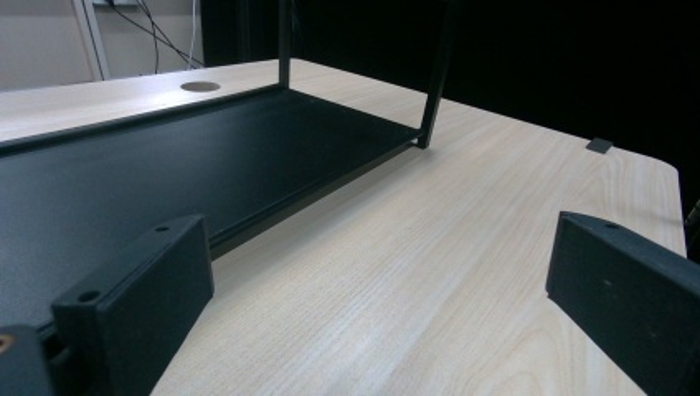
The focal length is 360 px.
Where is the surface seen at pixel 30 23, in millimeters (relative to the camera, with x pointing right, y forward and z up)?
(-1100, 1230, 603)

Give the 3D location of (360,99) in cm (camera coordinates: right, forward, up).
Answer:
(1.4, 46.5, 12.8)

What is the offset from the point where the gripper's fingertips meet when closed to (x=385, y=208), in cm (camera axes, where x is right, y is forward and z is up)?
(1.5, 13.9, 0.0)

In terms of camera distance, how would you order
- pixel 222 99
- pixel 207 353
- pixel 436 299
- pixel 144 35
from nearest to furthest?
pixel 207 353 → pixel 436 299 → pixel 222 99 → pixel 144 35

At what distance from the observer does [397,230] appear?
23.2 cm

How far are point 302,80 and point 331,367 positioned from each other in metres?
0.45

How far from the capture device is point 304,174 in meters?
0.26

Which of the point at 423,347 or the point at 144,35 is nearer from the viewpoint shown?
the point at 423,347

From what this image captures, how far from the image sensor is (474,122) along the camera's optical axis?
1.406 feet

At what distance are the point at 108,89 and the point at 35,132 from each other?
0.13 metres

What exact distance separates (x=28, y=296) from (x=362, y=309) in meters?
0.15

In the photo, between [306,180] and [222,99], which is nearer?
[306,180]

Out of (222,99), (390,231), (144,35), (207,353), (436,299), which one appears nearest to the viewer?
(207,353)

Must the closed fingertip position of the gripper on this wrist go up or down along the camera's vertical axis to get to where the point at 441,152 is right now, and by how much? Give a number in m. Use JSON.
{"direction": "up", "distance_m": 0.052}

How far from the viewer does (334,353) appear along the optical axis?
153 millimetres

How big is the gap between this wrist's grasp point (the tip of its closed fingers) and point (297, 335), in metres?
0.08

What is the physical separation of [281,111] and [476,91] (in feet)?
2.60

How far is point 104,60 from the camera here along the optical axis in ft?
4.75

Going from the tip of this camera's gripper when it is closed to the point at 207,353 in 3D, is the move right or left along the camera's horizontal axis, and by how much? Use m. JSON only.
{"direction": "left", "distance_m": 0.069}

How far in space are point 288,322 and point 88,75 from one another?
1724 mm

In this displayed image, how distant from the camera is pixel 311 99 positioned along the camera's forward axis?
1.336 feet

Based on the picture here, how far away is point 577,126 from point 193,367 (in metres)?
0.93

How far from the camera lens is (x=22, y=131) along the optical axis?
0.31 m

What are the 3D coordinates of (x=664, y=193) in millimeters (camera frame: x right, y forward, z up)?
(276, 313, 4)

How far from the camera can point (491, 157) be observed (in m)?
0.34

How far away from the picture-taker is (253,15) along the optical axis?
54.36 inches

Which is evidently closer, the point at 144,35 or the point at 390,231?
the point at 390,231
